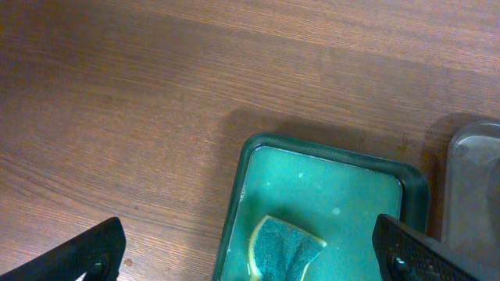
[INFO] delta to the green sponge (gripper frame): 0.034 m right / 0.130 m down / 0.105 m forward
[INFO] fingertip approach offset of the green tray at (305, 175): 0.173 m
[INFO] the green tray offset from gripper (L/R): 0.062 m right
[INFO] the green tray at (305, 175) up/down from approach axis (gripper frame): 0.091 m down
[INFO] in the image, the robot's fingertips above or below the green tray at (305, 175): below
